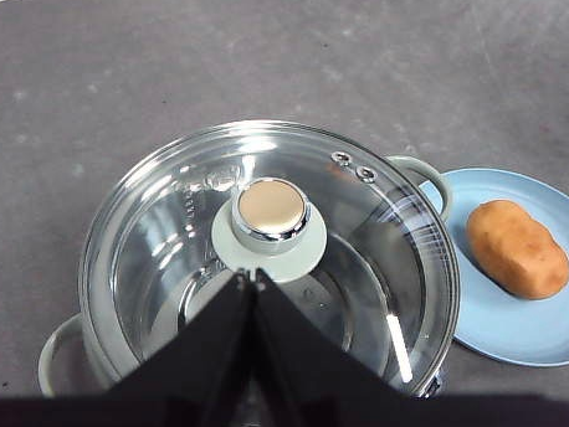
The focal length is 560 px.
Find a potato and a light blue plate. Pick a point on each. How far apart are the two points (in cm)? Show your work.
Potato: at (516, 250), depth: about 47.0 cm
Light blue plate: at (565, 328), depth: about 47.9 cm
Gap across the image: about 8.2 cm
Depth gap = 47.9 - 47.0 = 0.9 cm
Total distance = sqrt(gap across the image^2 + depth gap^2) = sqrt(8.2^2 + 0.9^2) = 8.2 cm
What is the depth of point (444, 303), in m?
0.356
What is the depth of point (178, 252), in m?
0.432
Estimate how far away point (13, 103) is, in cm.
65.7
